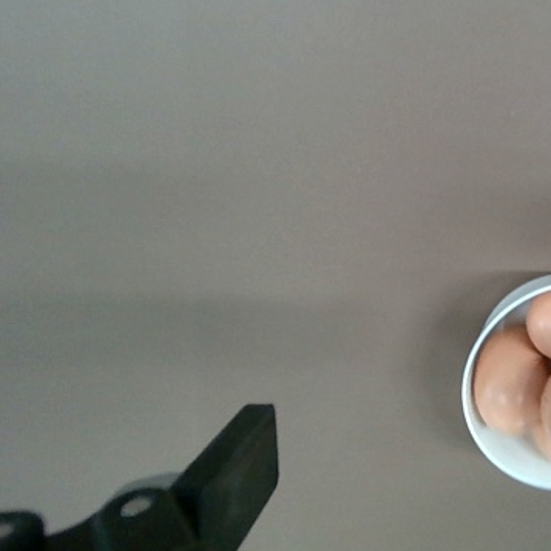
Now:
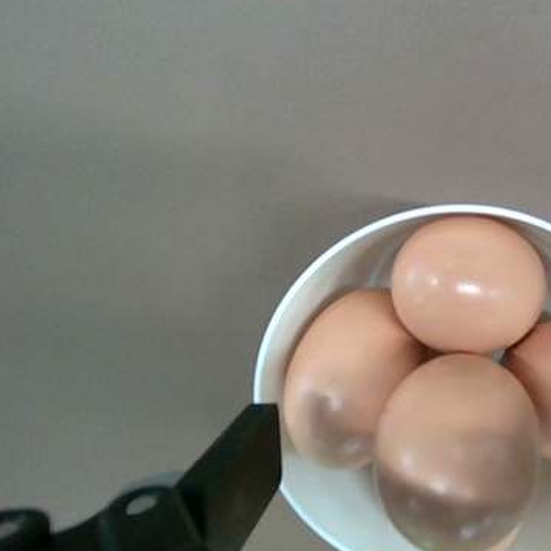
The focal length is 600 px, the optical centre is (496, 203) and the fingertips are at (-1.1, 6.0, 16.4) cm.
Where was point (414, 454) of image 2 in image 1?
out of view
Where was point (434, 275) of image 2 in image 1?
out of view
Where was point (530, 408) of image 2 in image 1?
out of view
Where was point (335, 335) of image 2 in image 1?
[501, 362]
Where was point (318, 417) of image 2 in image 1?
[502, 409]
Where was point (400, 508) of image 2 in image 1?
out of view
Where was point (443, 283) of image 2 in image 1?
out of view
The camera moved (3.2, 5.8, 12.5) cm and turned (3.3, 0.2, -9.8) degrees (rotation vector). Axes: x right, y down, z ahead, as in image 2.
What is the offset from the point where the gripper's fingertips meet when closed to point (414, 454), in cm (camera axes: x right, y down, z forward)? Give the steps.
Same point in image 1: out of view, so can't triangulate
Estimated depth ~ 14.8 cm
Right of the camera = (x - centre x) * depth / focal length = (414 - 496) * 14.8 / 600 = -2.0 cm
Down from the camera = (y - centre y) * depth / focal length = (454 - 203) * 14.8 / 600 = 6.2 cm
Offset = (right, down, depth) - fingertips = (-2.0, 6.2, 14.8) - (-1.1, 6.0, 16.4) = (-0.9, 0.2, -1.6) cm
Between the fingers? yes
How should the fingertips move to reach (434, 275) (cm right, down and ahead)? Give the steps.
Same point in image 1: out of view, so can't triangulate
Estimated depth ~ 15.9 cm
Right of the camera = (x - centre x) * depth / focal length = (434 - 496) * 15.9 / 600 = -1.6 cm
Down from the camera = (y - centre y) * depth / focal length = (275 - 203) * 15.9 / 600 = 1.9 cm
Offset = (right, down, depth) - fingertips = (-1.6, 1.9, 15.9) - (-1.1, 6.0, 16.4) = (-0.5, -4.1, -0.5) cm
Between the fingers? no
